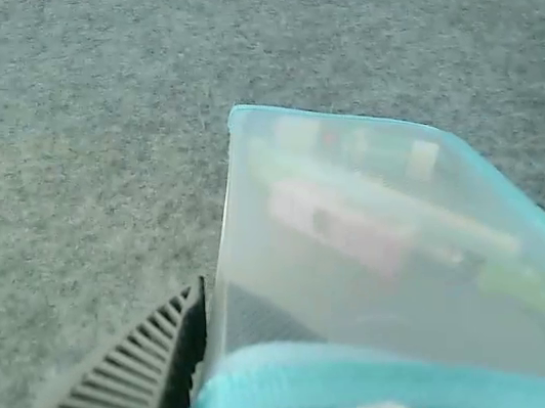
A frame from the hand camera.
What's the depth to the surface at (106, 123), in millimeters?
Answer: 257
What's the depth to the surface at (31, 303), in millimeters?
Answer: 199
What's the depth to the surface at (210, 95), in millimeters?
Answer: 265
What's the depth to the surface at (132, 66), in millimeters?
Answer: 284
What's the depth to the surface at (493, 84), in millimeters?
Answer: 260
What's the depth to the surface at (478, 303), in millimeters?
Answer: 173
